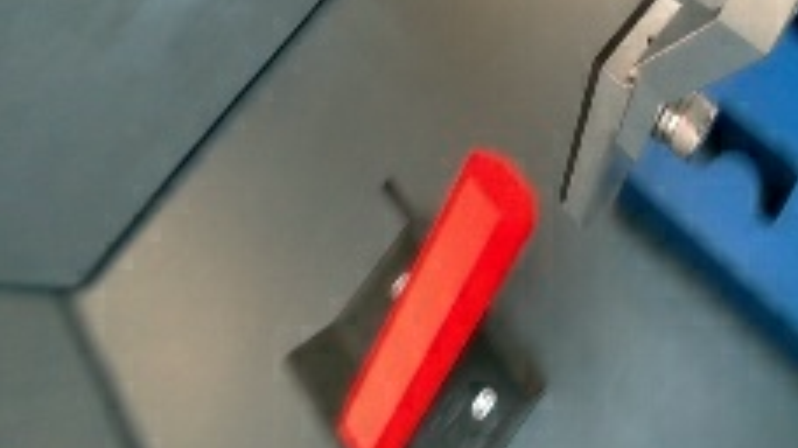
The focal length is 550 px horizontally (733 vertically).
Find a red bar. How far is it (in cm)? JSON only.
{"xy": [488, 211], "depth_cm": 24.6}
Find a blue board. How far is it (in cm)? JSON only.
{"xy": [789, 201], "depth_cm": 29.0}
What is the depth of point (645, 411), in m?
0.325
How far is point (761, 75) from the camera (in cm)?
30.8
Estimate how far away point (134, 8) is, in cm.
38.5
